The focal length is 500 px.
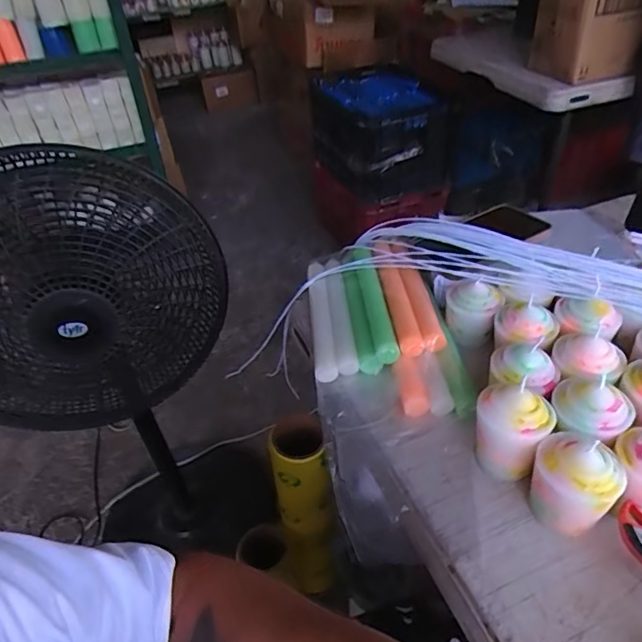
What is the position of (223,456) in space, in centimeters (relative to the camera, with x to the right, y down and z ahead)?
(-25.7, 35.8, 132.9)

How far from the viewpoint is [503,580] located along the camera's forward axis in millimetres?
353

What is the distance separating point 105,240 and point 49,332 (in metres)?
0.142

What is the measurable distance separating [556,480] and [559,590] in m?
0.074

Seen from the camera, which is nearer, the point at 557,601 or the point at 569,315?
the point at 557,601

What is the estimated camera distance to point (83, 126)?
178.7 cm

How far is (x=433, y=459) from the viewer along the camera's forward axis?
1.403 ft

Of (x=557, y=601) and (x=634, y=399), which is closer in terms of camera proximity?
(x=557, y=601)

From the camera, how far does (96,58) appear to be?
1.531 m

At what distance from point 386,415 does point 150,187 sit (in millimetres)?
436

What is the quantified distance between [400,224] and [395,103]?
1289 mm

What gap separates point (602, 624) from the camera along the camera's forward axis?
0.328m

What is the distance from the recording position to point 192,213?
709 mm

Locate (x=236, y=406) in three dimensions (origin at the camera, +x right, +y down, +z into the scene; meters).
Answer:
(-0.243, 0.245, 1.445)

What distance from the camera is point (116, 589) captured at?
0.274 m

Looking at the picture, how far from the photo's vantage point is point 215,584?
320 mm

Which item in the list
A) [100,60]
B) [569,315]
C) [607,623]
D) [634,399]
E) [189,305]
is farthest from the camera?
[100,60]

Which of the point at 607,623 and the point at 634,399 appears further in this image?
the point at 634,399

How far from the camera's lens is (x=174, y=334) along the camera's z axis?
80.5 cm

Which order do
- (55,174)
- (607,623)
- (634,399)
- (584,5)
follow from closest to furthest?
1. (607,623)
2. (634,399)
3. (55,174)
4. (584,5)

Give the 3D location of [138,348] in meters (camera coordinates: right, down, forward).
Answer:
(-0.264, 0.040, 0.732)

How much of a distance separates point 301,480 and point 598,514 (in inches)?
19.81

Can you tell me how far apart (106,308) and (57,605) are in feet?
1.619
